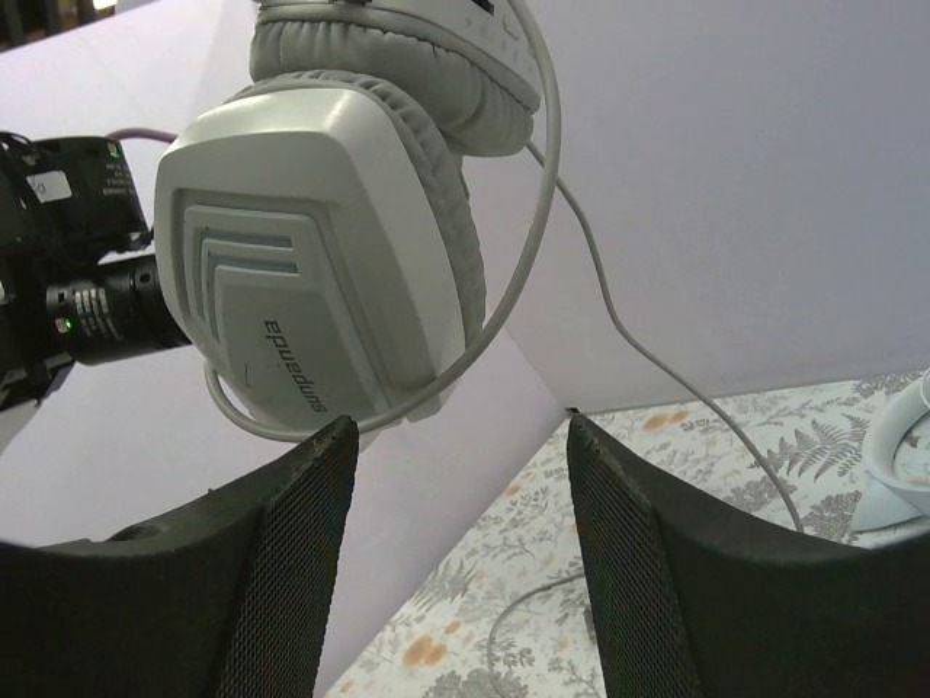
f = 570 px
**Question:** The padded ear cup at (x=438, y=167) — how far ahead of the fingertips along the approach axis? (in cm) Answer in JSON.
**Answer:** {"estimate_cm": 5.3}

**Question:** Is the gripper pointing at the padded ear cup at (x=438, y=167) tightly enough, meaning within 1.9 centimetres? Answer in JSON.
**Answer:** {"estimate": false}

